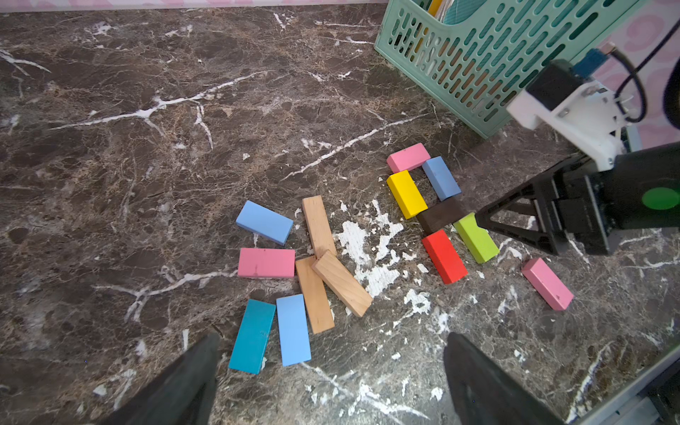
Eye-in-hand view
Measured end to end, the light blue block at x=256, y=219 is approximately 2.4 inches.
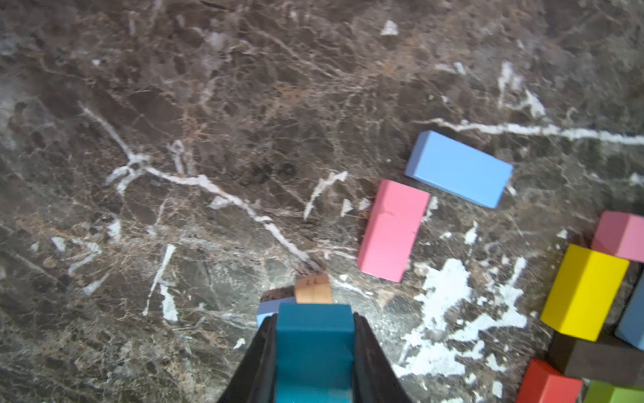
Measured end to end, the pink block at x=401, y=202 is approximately 2.3 inches.
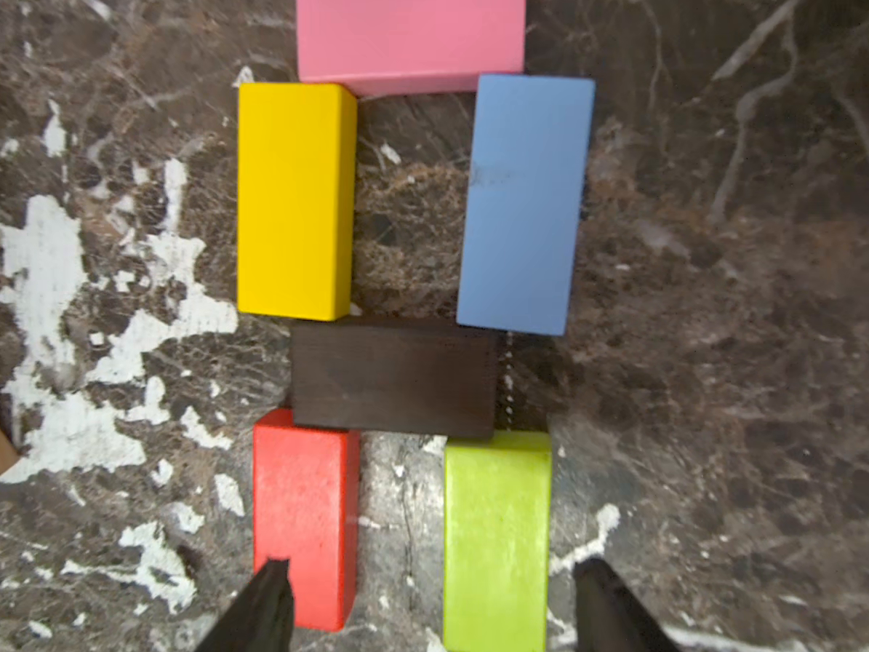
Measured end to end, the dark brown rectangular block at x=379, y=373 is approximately 2.3 inches.
